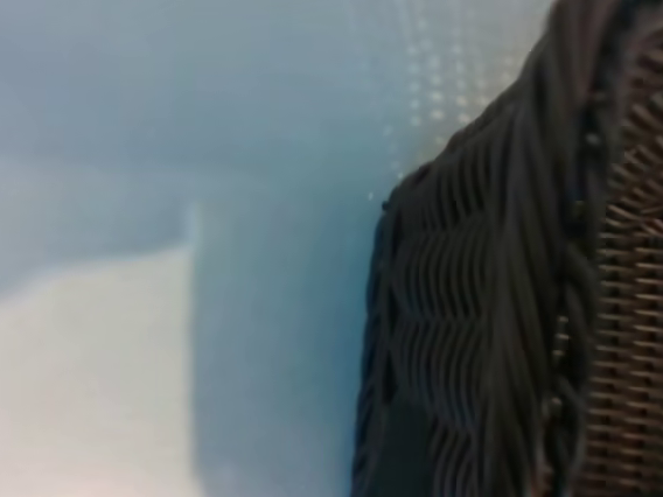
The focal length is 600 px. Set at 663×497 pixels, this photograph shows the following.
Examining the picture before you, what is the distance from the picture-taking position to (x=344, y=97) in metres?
0.18

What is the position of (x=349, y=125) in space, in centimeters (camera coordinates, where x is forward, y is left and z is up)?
(18.7, -0.6, 3.8)

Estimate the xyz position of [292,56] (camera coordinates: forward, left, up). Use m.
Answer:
(0.177, 0.011, 0.056)

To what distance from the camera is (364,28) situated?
0.18 meters

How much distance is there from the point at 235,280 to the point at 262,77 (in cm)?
6.0

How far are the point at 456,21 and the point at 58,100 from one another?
0.12 meters

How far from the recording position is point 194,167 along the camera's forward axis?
0.561ft

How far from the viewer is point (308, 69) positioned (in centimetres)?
17.9

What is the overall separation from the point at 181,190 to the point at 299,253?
0.133ft

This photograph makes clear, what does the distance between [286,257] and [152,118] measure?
0.06 m

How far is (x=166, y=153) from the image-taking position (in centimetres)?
16.7

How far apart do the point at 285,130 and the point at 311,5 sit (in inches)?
1.46

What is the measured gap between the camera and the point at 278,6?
173 millimetres

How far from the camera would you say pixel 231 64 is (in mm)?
171

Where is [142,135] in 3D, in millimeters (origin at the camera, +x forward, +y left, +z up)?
(163, 50, 30)

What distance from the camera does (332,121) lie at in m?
0.18

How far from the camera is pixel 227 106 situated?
172mm
